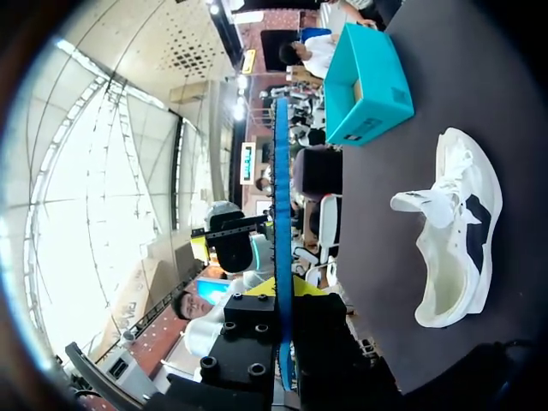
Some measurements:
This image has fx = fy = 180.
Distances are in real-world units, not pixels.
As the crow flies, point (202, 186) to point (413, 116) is 266 inches.
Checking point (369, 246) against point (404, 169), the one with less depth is point (404, 169).
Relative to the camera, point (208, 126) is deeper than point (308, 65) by 165 inches.
